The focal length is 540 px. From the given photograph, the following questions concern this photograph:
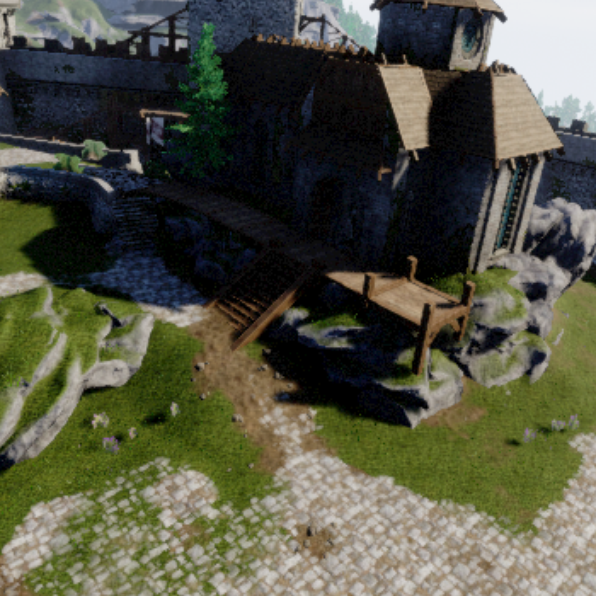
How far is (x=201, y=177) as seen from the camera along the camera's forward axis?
112 feet

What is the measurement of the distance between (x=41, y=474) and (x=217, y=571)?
6.92 m

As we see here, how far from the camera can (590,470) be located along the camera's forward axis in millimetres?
21022

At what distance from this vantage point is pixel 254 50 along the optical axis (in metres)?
33.6

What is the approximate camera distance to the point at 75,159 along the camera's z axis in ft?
115

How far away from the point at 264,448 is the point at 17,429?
8348mm

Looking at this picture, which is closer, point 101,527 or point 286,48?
point 101,527

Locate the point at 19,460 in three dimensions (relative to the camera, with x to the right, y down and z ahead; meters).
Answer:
(-9.27, 5.32, 19.03)

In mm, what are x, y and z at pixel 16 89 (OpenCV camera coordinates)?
(-27350, -20376, 51751)

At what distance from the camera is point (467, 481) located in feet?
65.7

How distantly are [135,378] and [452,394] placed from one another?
13.0m

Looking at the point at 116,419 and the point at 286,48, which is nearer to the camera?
the point at 116,419

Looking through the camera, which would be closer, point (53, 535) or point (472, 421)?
point (53, 535)

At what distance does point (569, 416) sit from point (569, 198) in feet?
127

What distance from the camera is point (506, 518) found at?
18712 millimetres

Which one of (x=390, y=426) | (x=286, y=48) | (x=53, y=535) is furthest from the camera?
(x=286, y=48)

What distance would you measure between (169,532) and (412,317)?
11.5m

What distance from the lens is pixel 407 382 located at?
2206 centimetres

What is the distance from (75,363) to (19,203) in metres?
17.4

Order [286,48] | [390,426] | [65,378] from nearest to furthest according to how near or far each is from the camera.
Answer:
1. [65,378]
2. [390,426]
3. [286,48]

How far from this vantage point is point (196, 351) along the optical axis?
23.0 meters

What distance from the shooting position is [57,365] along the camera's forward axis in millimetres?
20639

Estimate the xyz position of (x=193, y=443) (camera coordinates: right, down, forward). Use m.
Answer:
(-3.78, 5.17, 20.44)
